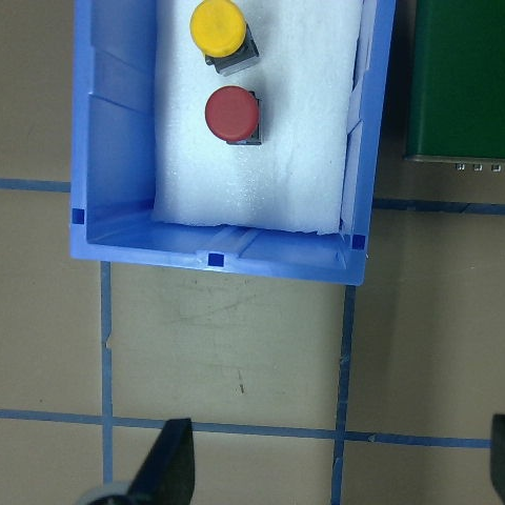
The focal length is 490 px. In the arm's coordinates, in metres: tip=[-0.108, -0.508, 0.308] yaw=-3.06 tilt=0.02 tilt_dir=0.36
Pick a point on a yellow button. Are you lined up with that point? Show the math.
Yellow button: pixel (217, 21)
Spot straight below the gripper: (321, 275)
Offset right in the image ≈ -0.070 m
Offset up in the image ≈ 0.196 m
Image right, in the arm's axes = (cos(yaw), sin(yaw)) = (cos(-3.06), sin(-3.06)) = (-0.997, -0.082)
Image up, in the arm's axes = (-sin(yaw), cos(yaw)) = (0.082, -0.997)
Move = offset right × image right + offset up × image up = -0.070 × (-0.997, -0.082) + 0.196 × (0.082, -0.997) = (0.086, -0.190) m
Goal = tip + move = (-0.108, -0.508) + (0.086, -0.190) = (-0.022, -0.698) m
Distance to move = √(0.086² + (-0.190)²) = 0.209 m
Lined up (within 0.02 m)? 0.209 ≥ 0.02, so no
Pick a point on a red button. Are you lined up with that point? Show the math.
Red button: pixel (230, 113)
Spot straight below the gripper: (321, 275)
Offset right in the image ≈ -0.064 m
Offset up in the image ≈ 0.136 m
Image right, in the arm's axes = (cos(yaw), sin(yaw)) = (cos(-3.06), sin(-3.06)) = (-0.997, -0.082)
Image up, in the arm's axes = (-sin(yaw), cos(yaw)) = (0.082, -0.997)
Move = offset right × image right + offset up × image up = -0.064 × (-0.997, -0.082) + 0.136 × (0.082, -0.997) = (0.075, -0.130) m
Goal = tip + move = (-0.108, -0.508) + (0.075, -0.130) = (-0.033, -0.638) m
Distance to move = √(0.075² + (-0.130)²) = 0.150 m
Lined up (within 0.02 m)? 0.150 ≥ 0.02, so no
